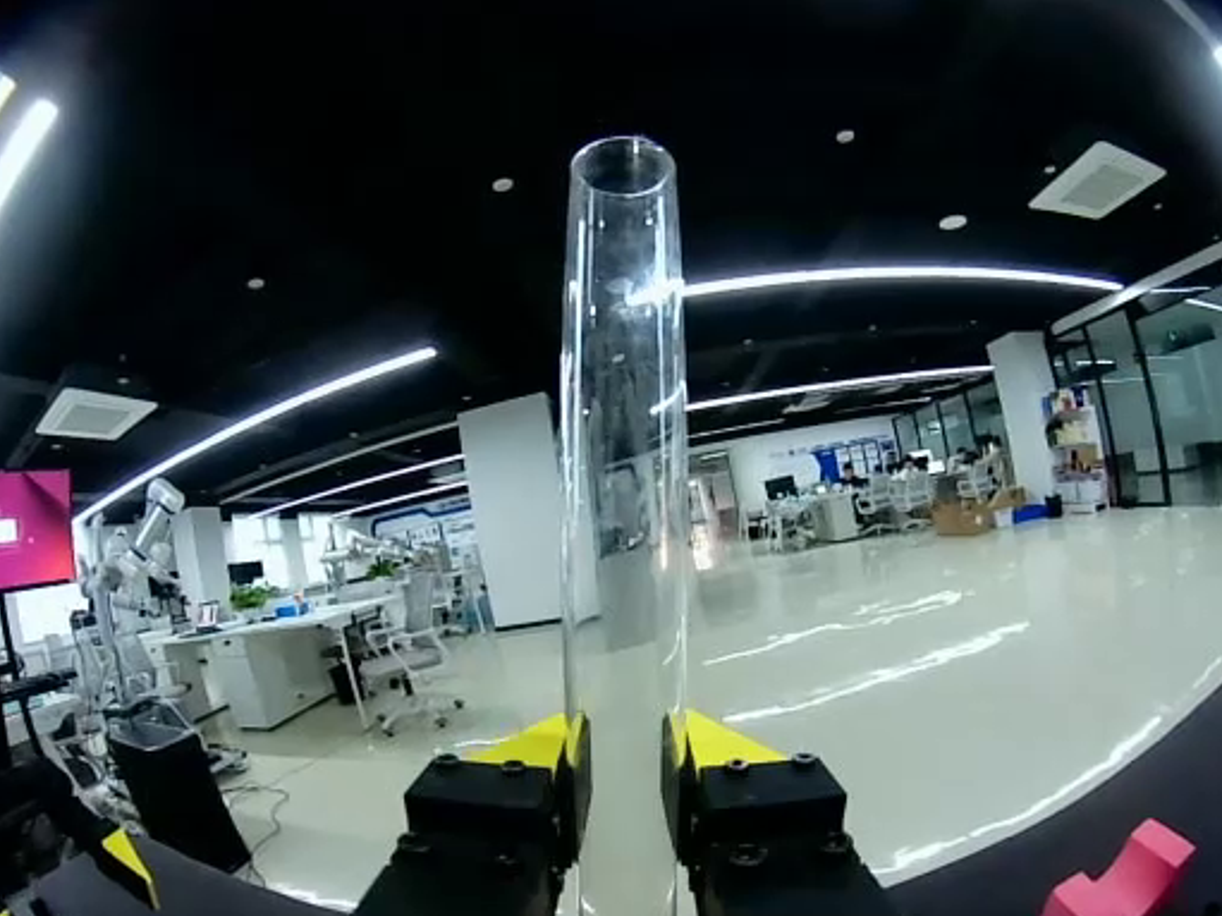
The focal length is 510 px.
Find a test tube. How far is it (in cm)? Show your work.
Position in the image: (620, 333)
Endpoints: (563, 595), (685, 595)
Span in pixels = 685 - 563 = 122 px
Actual span ≈ 2.2 cm
Distance = focal length × actual span / span in pixels = 510 × 2.2 / 122 = 9.2 cm
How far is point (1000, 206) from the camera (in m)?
2.426
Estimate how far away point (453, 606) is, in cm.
513.4
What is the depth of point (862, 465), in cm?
549.1
